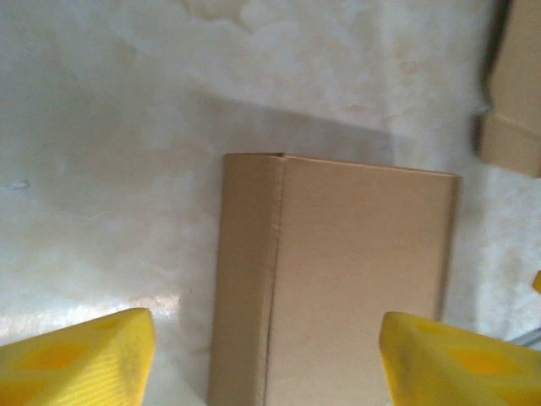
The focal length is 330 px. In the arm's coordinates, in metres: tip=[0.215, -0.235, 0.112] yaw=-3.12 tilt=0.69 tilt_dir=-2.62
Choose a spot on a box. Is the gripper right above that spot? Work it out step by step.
Box: at (331, 245)
Where the gripper would land: (160, 252)
Gap right in the picture ≈ 0.067 m
Gap up in the picture ≈ 0.006 m
Picture right, in the arm's axes = (cos(yaw), sin(yaw)) = (cos(-3.12), sin(-3.12)) = (-1.000, -0.022)
Picture up, in the arm's axes = (-sin(yaw), cos(yaw)) = (0.022, -1.000)
Move = gap right × picture right + gap up × picture up = 0.067 × (-1.000, -0.022) + 0.006 × (0.022, -1.000) = (-0.067, -0.007) m
Goal = tip + move = (0.215, -0.235) + (-0.067, -0.007) = (0.148, -0.242) m
Distance to move = √((-0.067)² + (-0.007)²) = 0.067 m
Lined up (within 0.02 m)? 0.067 ≥ 0.02, so no
